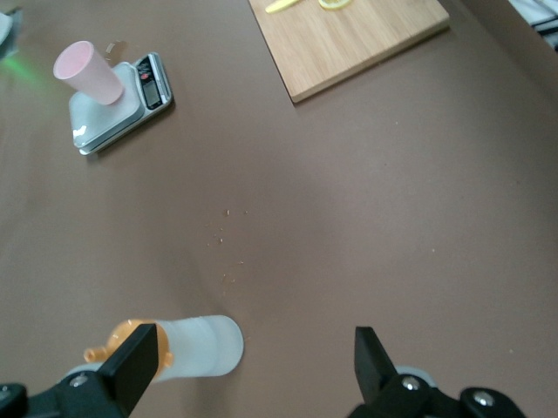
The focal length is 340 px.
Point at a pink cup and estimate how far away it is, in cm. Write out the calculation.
Location: (80, 67)
Opposite edges: (80, 91), (101, 56)
Apparent size = √((101 − 80)² + (91 − 56)²) = 41 px
Physical size ≈ 6.5 cm
Distance = focal length × physical size / apparent size = 340 × 6.5 / 41 = 53.9 cm
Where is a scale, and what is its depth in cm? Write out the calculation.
Location: (99, 124)
Opposite edges: (72, 131), (164, 71)
Apparent size = √((164 − 72)² + (131 − 71)²) = 110 px
Physical size ≈ 19.9 cm
Distance = focal length × physical size / apparent size = 340 × 19.9 / 110 = 61.5 cm
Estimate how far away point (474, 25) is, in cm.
45.2
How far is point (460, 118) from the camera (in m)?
0.42
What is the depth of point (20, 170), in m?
0.69
